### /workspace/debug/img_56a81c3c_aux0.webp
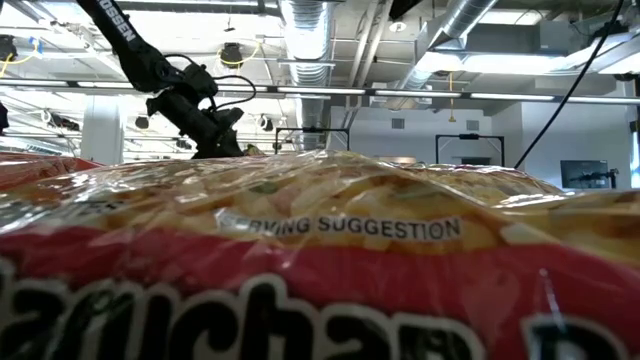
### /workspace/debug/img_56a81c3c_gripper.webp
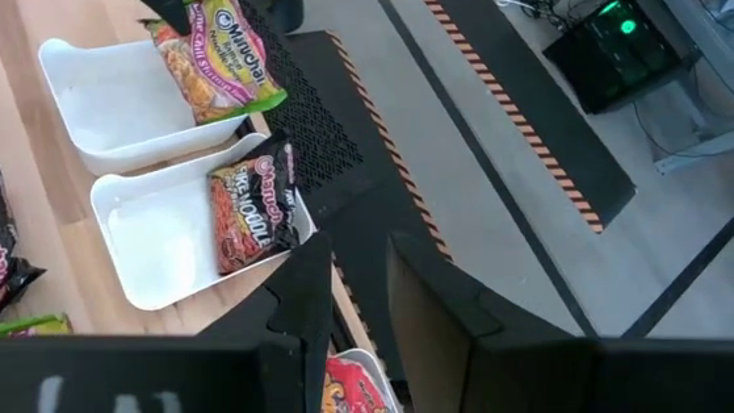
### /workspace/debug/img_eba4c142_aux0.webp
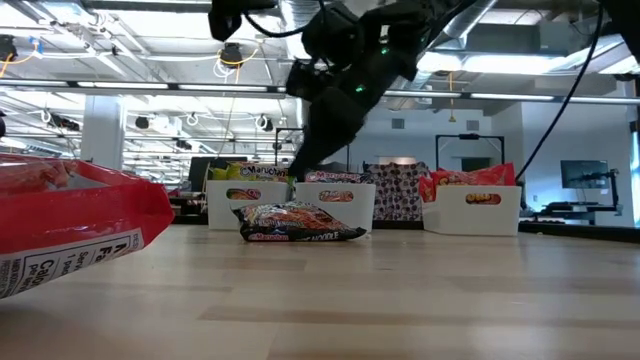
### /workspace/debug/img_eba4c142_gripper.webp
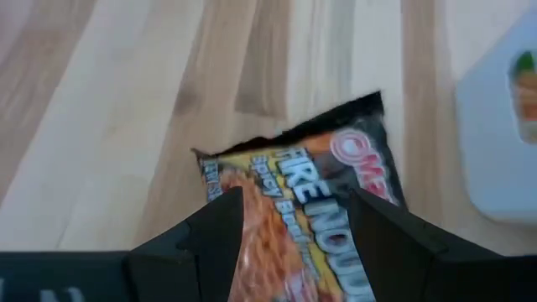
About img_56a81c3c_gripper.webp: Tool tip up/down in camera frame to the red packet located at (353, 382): down
